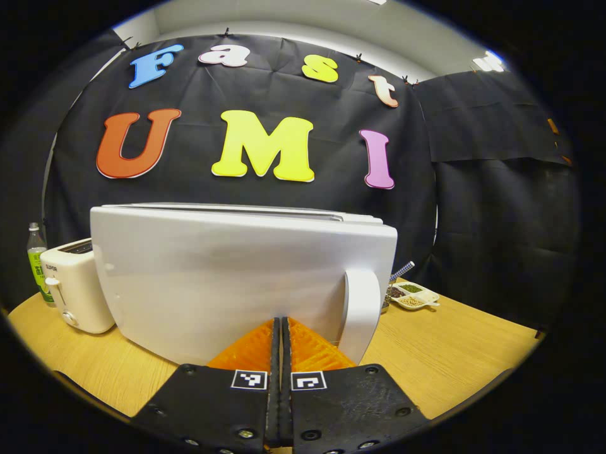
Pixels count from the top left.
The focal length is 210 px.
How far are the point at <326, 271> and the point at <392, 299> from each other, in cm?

42.1 centimetres

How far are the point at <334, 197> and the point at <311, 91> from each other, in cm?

52.0 centimetres

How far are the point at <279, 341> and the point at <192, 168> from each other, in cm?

58.1 centimetres

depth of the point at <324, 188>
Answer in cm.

66.9 centimetres

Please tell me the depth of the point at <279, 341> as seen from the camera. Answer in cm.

10.3 centimetres

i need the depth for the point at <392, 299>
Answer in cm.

44.9 centimetres

